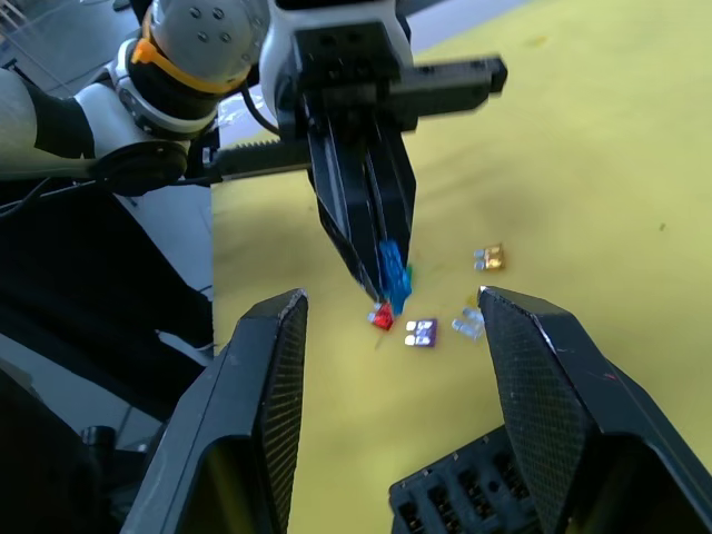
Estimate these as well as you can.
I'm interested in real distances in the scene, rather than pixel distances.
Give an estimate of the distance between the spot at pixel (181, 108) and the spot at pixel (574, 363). 0.29 meters.
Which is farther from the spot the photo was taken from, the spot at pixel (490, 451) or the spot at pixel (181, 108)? The spot at pixel (181, 108).
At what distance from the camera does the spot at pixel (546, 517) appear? 0.07 meters.
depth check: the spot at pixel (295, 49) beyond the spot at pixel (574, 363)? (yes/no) Yes.
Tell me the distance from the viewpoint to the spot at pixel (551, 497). 0.07 meters.
